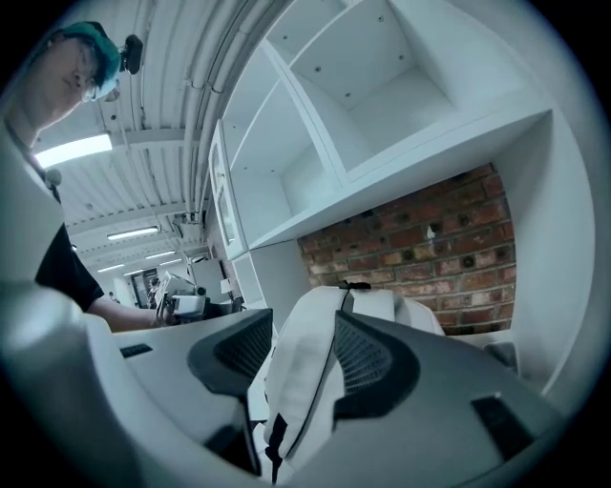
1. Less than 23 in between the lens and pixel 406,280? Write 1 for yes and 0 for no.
1
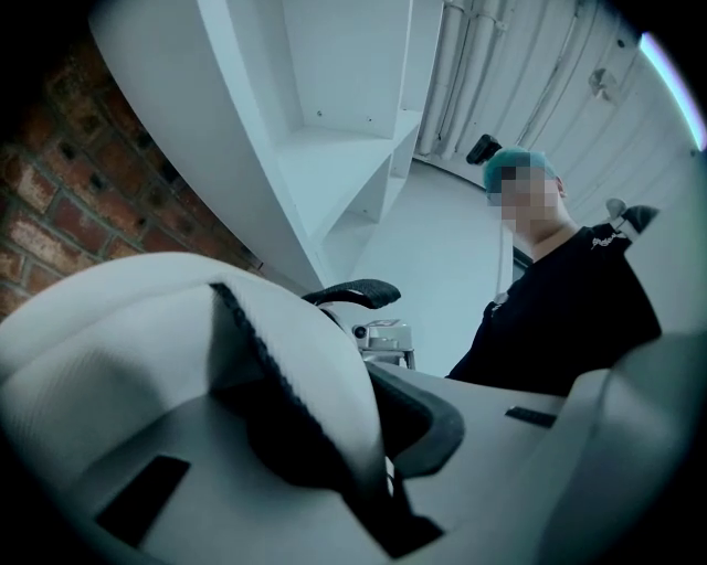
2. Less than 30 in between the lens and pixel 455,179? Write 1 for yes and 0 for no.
0
